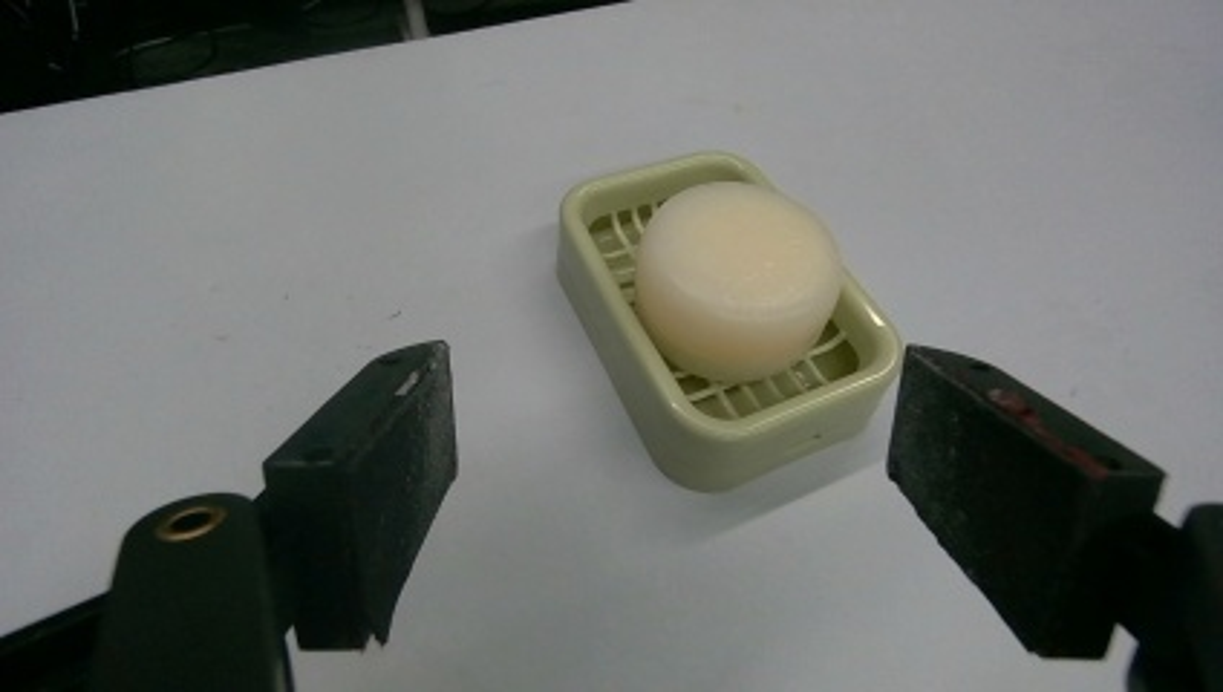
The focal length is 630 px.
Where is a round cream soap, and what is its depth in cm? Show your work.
Position in the image: (739, 278)
Endpoints: (640, 236), (824, 328)
Size in pixels = sqrt((824 - 640)**2 + (328 - 236)**2) = 206 px
True size ~ 6.4 cm
Distance from the camera = focal length * true size / size in pixels = 630 * 6.4 / 206 = 19.6 cm
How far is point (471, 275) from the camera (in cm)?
25.3
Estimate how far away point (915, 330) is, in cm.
24.9
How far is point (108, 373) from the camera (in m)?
0.218
